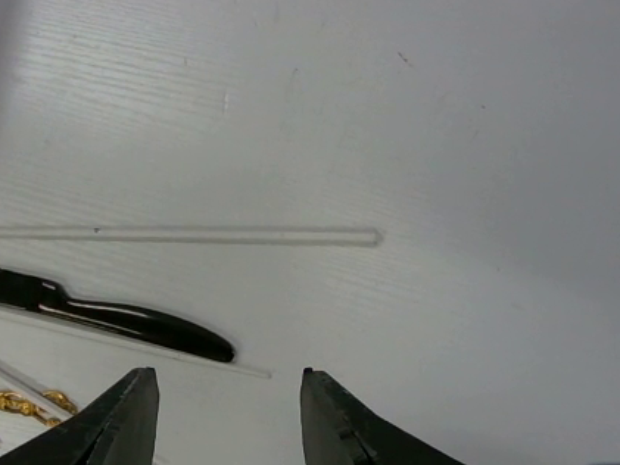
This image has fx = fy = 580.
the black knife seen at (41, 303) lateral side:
left
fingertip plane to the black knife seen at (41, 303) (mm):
122
